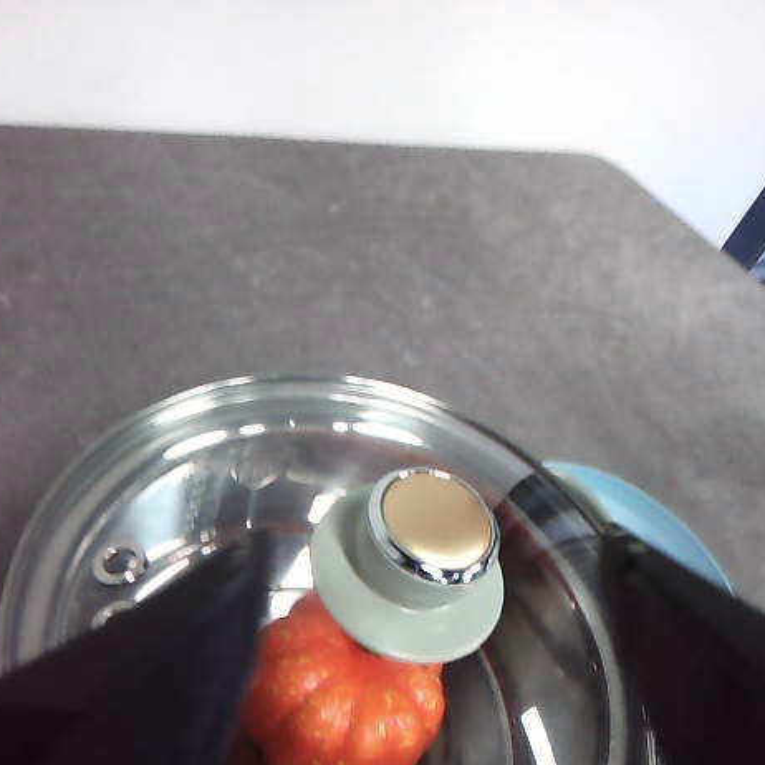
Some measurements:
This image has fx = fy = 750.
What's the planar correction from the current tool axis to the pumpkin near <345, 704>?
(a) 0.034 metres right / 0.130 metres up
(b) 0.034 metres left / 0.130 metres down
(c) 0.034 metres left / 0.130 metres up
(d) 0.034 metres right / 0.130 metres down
b
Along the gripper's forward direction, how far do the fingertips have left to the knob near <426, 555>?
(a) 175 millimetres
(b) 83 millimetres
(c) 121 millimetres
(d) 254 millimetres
b
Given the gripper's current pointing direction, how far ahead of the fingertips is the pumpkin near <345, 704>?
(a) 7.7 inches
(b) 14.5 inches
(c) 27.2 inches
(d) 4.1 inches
d
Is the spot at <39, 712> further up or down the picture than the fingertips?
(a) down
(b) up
a
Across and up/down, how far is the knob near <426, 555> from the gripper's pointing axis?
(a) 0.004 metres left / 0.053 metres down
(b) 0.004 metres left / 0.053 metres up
a
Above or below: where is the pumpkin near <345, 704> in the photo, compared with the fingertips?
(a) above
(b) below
b
